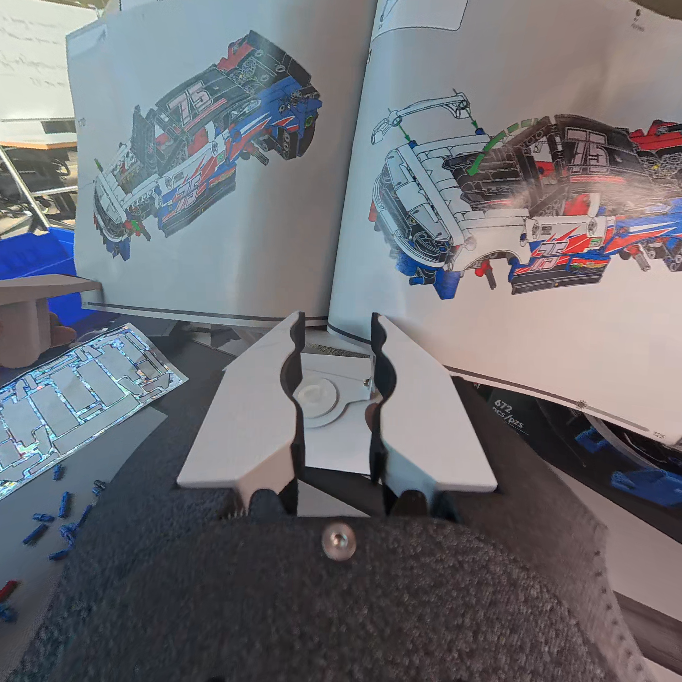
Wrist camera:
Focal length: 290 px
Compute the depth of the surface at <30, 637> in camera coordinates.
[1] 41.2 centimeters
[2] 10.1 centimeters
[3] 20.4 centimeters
3
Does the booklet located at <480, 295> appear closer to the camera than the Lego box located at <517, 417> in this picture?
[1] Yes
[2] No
1
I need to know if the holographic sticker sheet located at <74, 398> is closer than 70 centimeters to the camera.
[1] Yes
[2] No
1
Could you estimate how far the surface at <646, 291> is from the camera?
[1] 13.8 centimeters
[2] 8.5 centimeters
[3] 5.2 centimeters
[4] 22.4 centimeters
1
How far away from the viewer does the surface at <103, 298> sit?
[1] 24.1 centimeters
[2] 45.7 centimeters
1
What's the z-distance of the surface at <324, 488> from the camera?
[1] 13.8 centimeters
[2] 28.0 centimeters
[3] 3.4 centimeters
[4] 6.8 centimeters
2
